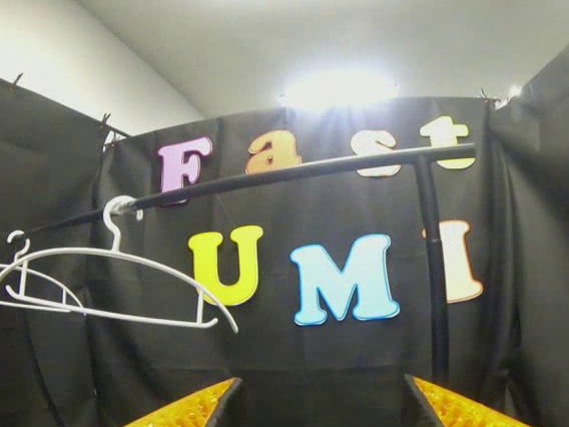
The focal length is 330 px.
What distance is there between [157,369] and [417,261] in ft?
3.538

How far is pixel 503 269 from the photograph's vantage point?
36.12 inches

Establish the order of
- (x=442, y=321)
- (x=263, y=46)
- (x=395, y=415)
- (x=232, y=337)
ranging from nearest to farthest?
1. (x=442, y=321)
2. (x=395, y=415)
3. (x=232, y=337)
4. (x=263, y=46)

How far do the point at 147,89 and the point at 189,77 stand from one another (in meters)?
0.462

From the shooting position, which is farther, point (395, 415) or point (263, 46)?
point (263, 46)

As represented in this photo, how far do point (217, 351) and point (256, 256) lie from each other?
42.5 cm

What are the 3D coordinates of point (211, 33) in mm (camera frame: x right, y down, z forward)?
(-686, -1808, 2363)

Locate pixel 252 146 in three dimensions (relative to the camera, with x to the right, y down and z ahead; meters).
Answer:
(-0.143, -0.336, 1.391)

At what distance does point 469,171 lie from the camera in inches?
43.43

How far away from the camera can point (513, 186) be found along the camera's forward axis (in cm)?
97.7

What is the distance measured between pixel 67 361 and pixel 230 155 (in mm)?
1253

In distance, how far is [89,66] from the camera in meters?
2.149

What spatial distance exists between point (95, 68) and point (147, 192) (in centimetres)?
190.5

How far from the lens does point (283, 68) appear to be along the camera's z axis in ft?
9.112

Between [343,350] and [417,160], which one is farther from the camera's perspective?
[343,350]

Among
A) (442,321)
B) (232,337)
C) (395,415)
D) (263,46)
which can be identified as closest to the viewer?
(442,321)

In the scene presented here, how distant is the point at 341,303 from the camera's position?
1.017 meters

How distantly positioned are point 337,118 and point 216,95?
235.9cm

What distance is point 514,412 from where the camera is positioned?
67.3 cm

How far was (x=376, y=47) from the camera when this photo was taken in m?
2.346

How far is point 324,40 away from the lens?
236.2 cm

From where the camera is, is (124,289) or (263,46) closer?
(124,289)

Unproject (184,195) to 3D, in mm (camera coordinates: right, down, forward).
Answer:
(-131, -28, 405)
